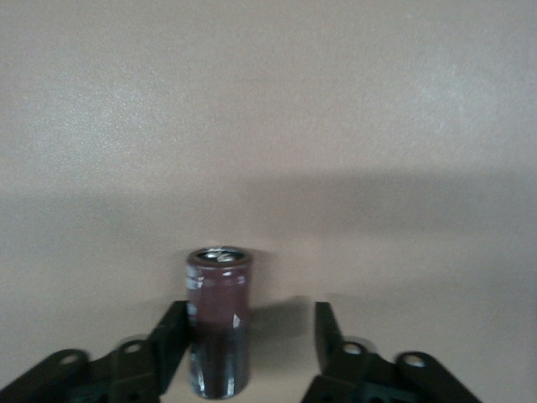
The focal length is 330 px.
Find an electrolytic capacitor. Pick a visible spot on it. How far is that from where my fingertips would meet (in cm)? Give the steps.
Where the fingertips would meet: pixel (250, 328), depth ≈ 16.4 cm
Electrolytic capacitor: pixel (218, 332), depth ≈ 13.4 cm
Forward = object depth - fingertip depth = 13.4 - 16.4 = -3.0 cm
Right of the fingertips ≈ -1.1 cm
Down from the fingertips ≈ -0.9 cm
Total distance = √(forward² + right² + down²) = √((-3.0)² + (-1.1)² + (-0.9)²) = 3.3 cm
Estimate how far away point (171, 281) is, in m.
0.163
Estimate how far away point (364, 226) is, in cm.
16.1
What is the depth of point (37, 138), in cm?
15.3
